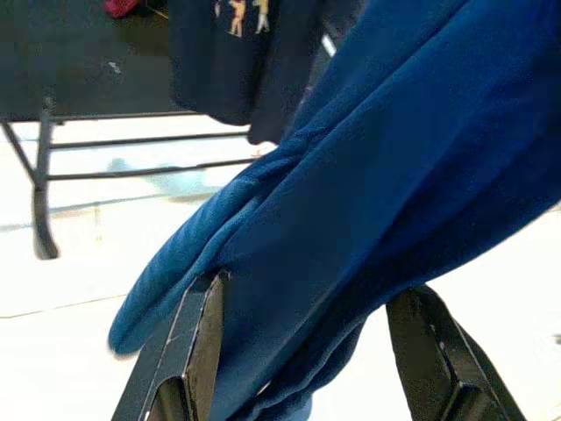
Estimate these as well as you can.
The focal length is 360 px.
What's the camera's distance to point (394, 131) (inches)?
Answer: 2.9 in
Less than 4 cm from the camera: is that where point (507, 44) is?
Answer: Nope
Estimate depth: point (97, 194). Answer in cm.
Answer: 91.8 cm
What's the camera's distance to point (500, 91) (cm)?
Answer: 6.9 cm
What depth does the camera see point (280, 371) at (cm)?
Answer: 11.7 cm
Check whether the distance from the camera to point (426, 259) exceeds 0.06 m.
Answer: Yep
